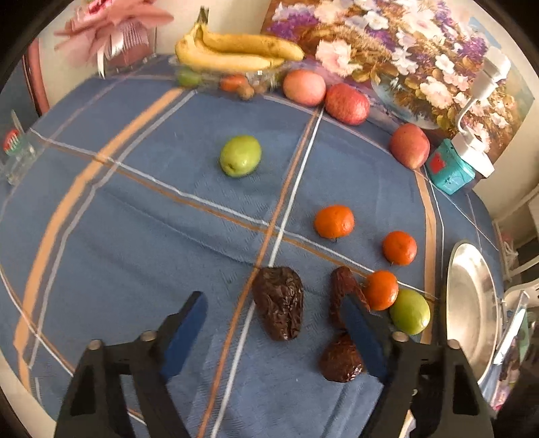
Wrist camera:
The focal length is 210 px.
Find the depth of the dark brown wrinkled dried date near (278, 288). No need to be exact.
Maybe 14 cm.
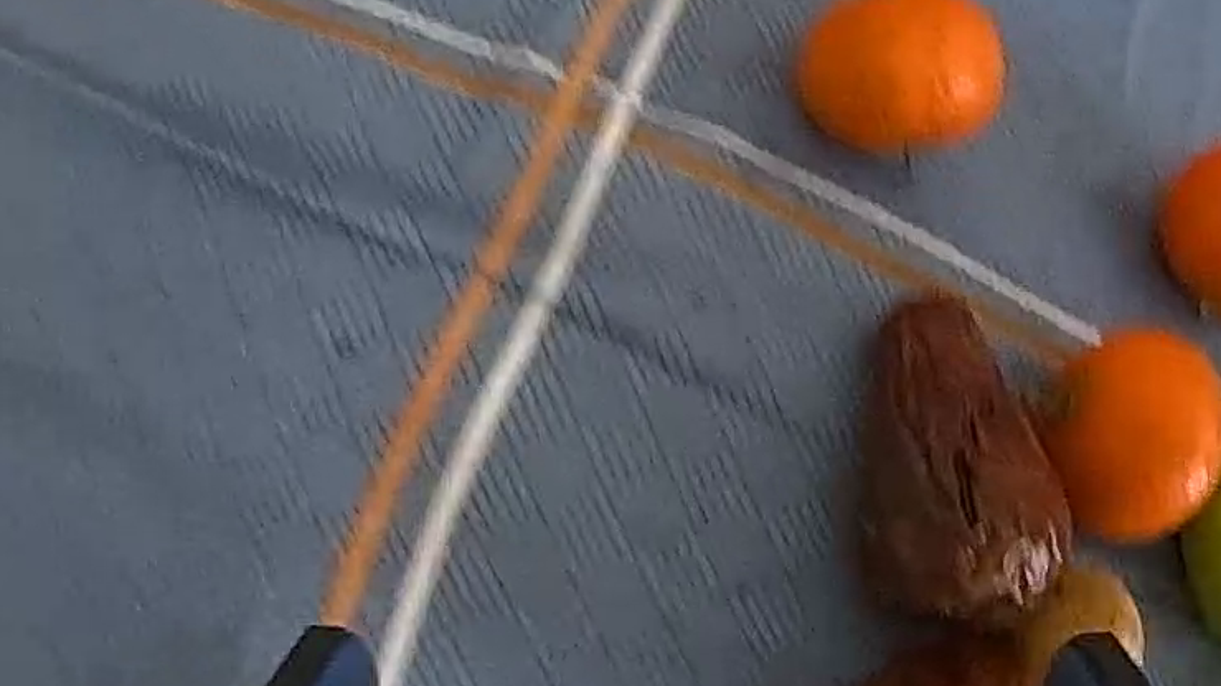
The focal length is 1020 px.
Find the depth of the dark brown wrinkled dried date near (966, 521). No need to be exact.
Maybe 14 cm.
